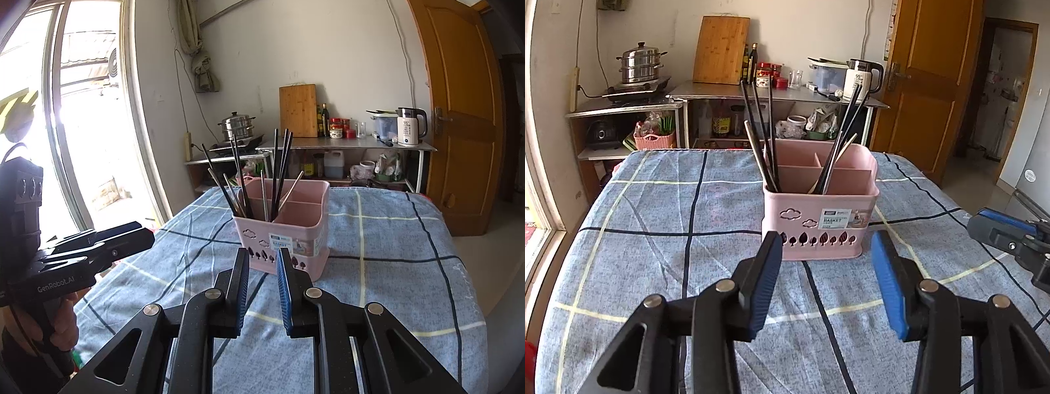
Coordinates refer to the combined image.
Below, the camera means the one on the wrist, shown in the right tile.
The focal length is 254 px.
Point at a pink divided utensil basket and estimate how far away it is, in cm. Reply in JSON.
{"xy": [821, 218], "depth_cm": 31.3}
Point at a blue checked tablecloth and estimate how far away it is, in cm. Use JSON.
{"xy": [665, 218], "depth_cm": 34.3}
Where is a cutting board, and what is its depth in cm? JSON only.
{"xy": [722, 50], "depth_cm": 131.1}
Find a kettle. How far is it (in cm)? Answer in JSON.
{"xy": [862, 77], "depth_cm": 127.7}
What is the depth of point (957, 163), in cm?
290.6
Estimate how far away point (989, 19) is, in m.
2.265
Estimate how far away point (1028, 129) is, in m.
2.065
